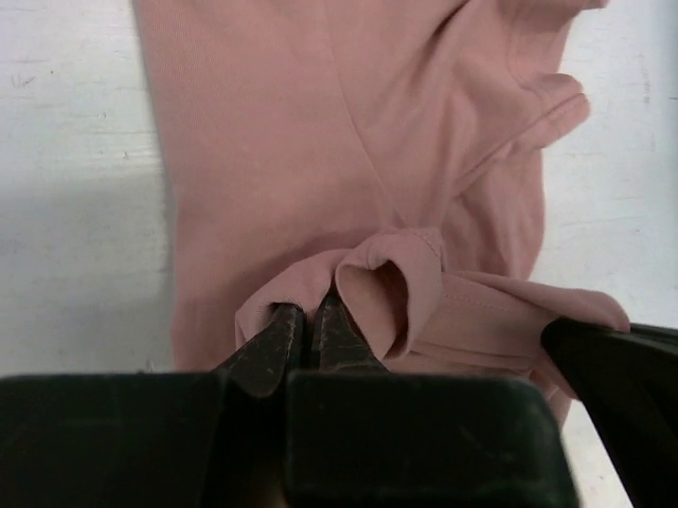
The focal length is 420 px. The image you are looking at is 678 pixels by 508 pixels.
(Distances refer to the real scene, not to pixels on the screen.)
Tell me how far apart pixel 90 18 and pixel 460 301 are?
0.582 feet

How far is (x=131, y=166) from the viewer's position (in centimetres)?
16.4

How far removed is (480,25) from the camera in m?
0.209

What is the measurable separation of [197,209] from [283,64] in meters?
0.072

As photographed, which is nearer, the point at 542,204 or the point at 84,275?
the point at 84,275

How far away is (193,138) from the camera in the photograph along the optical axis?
0.166 meters

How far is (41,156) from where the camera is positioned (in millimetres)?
152

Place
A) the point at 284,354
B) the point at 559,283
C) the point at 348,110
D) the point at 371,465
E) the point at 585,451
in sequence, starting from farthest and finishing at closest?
the point at 585,451 > the point at 559,283 > the point at 348,110 > the point at 284,354 > the point at 371,465

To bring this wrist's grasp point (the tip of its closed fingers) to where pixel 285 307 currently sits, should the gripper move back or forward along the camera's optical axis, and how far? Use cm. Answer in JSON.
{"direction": "back", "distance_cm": 2.1}

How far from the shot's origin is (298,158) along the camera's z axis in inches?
7.12

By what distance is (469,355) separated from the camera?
171 mm

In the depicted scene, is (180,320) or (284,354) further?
(180,320)

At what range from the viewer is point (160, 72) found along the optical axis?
0.162 m

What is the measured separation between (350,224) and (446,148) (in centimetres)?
6.8

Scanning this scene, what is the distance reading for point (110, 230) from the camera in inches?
6.42

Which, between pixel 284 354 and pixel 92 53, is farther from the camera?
pixel 92 53

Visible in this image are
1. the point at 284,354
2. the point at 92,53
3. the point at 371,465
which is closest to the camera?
the point at 371,465

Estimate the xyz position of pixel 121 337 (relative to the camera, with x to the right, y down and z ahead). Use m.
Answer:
(-0.085, 0.032, 0.168)

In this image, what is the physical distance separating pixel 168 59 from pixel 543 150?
0.211 m

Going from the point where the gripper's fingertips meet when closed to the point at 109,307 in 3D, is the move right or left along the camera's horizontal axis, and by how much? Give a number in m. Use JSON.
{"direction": "left", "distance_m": 0.083}

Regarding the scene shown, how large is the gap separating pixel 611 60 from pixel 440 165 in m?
0.156

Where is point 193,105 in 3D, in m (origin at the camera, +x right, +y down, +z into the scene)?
(-0.055, -0.061, 0.166)

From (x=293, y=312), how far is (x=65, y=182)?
0.346 feet

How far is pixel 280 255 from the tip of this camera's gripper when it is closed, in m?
0.038

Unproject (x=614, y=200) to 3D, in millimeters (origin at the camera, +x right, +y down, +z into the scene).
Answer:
(192, -39, 278)

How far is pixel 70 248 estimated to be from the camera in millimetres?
158

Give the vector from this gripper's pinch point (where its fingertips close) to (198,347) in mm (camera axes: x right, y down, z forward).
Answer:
(-50, 21, 24)
